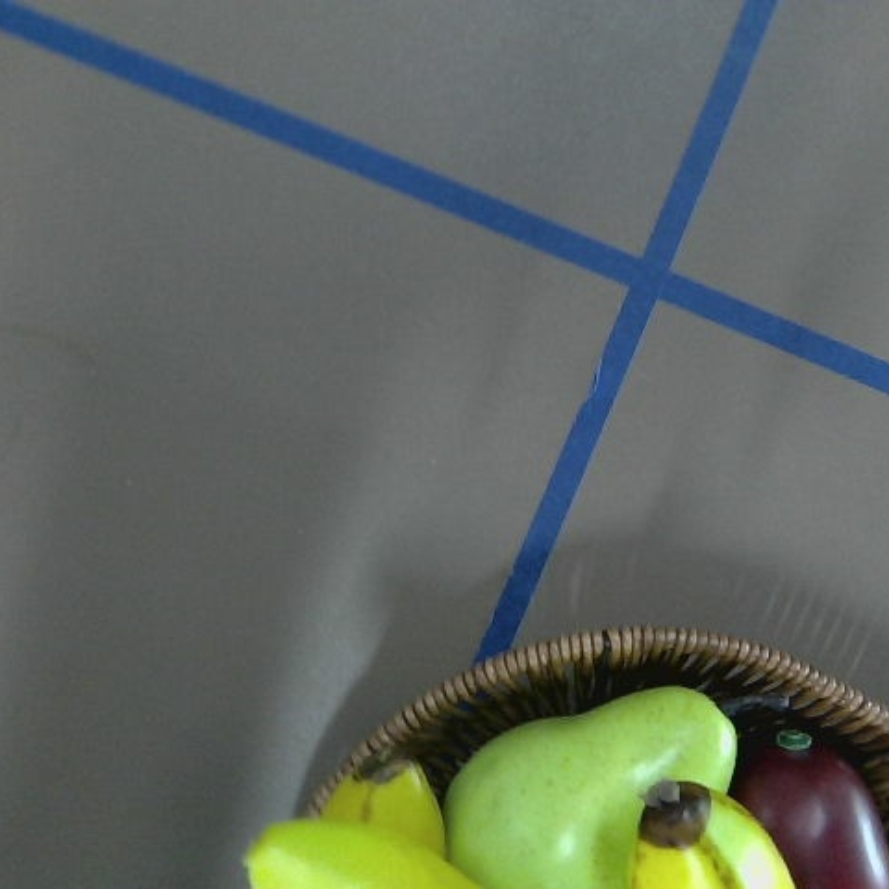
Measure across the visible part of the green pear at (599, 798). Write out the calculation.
Real size ≈ 8.3 cm
Opposite edges: (448, 840), (734, 761)
Apparent size = √((734 − 448)² + (840 − 761)²) = 297 px
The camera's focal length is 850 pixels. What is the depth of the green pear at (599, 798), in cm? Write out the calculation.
Distance = focal length × real size ÷ apparent size = 850 × 8.3 ÷ 297 = 23.8 cm
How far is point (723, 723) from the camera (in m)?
0.246
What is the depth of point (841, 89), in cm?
28.4
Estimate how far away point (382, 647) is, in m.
0.288
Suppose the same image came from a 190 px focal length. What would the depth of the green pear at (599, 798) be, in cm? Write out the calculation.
Distance = focal length × real size ÷ apparent size = 190 × 8.3 ÷ 297 = 5.3 cm
